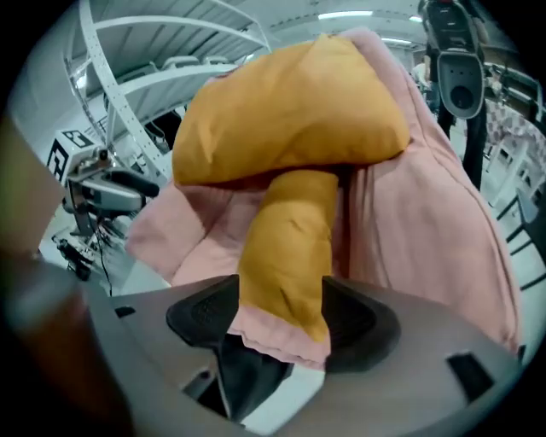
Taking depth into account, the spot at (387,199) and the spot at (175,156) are 411 millimeters apart.
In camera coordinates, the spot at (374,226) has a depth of 117 millimeters.
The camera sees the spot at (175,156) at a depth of 249 millimeters.
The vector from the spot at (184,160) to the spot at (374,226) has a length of 359 millimeters.
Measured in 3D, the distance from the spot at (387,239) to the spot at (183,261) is 412 millimeters.
